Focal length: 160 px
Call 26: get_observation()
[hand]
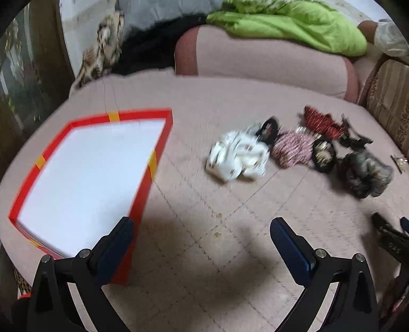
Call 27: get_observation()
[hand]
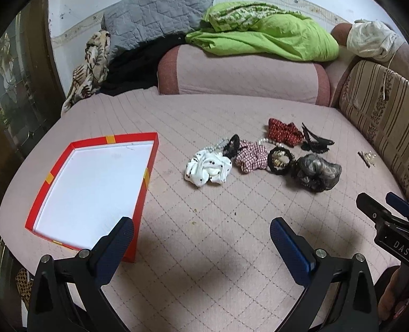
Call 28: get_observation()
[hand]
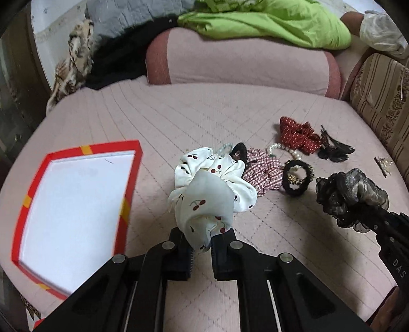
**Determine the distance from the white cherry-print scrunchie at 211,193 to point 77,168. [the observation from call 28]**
Around 30.1 cm.

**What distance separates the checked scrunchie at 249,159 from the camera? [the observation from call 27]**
Looks like 27.7 cm.

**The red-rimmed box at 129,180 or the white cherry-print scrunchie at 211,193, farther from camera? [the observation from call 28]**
That's the red-rimmed box.

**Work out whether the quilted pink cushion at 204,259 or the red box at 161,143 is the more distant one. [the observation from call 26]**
That's the red box.

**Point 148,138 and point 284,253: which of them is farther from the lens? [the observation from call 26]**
Point 148,138, it's more distant.

